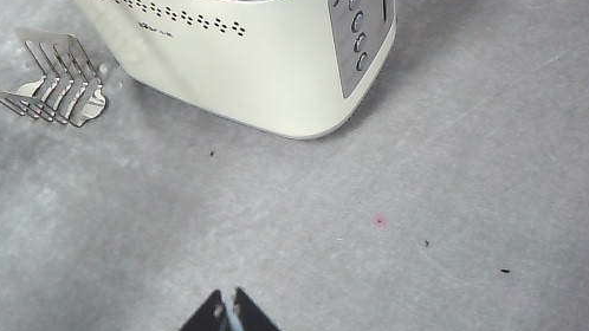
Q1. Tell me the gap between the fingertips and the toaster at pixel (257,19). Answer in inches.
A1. 9 in

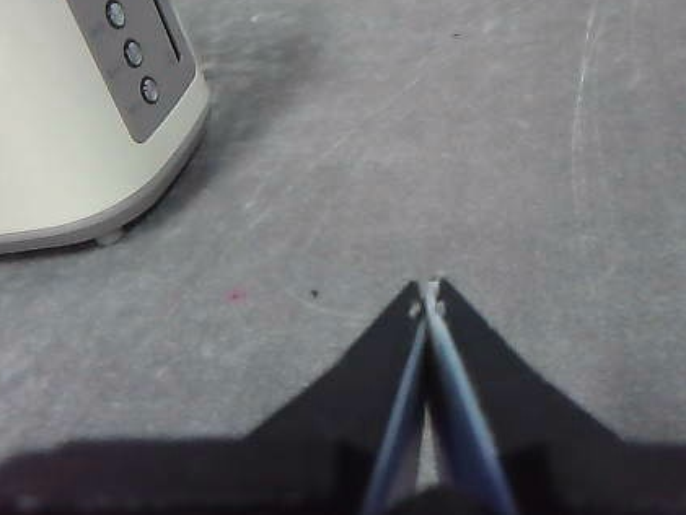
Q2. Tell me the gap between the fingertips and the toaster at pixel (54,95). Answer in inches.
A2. 10 in

